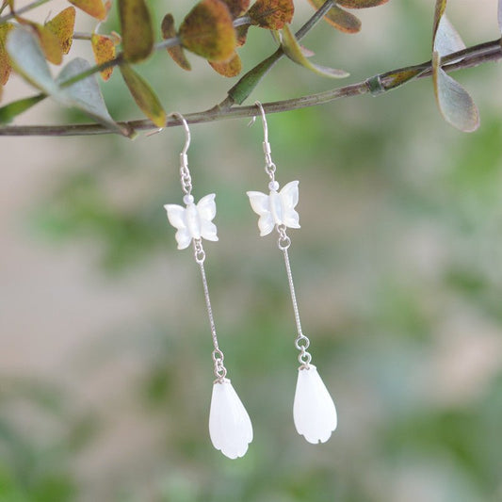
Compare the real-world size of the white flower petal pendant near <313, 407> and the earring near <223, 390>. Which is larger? earring
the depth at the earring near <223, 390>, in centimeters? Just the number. 23.2
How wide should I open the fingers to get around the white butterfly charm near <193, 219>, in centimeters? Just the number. 1.1
